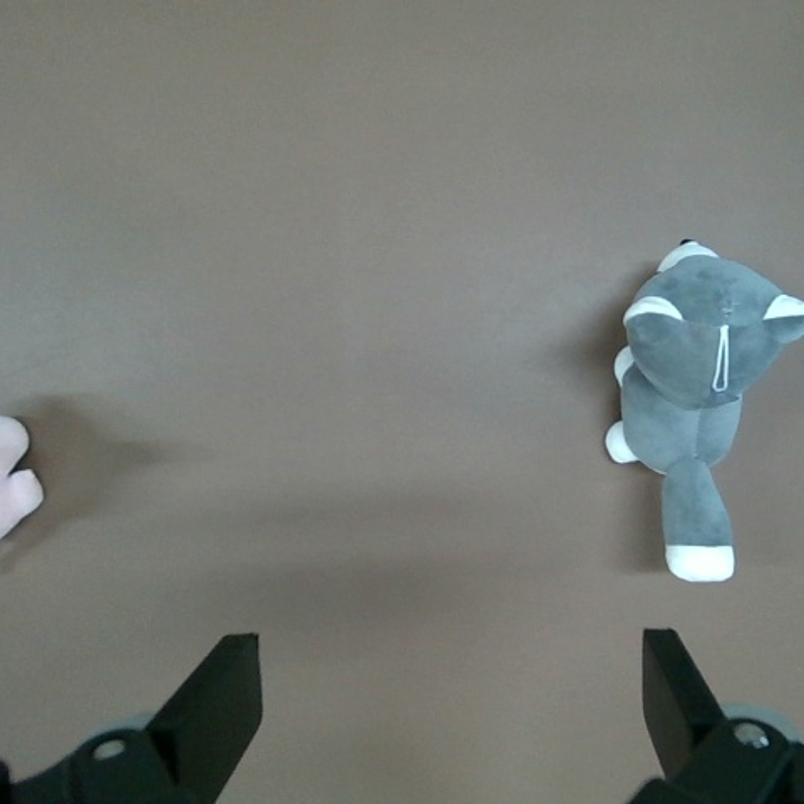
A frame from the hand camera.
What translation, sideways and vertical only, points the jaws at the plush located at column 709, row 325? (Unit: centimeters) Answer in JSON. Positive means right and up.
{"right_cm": 16.7, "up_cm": 8.1}
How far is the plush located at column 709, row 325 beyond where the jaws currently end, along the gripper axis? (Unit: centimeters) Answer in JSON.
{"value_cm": 30.8}
